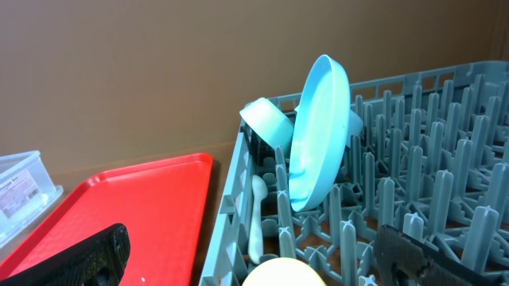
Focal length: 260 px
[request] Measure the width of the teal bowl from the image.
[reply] ~5.2 centimetres.
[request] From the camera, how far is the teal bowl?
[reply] ~39.6 centimetres.
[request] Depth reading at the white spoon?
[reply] ~33.0 centimetres.
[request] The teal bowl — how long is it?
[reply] ~9.5 centimetres.
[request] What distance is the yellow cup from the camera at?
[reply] ~19.1 centimetres.
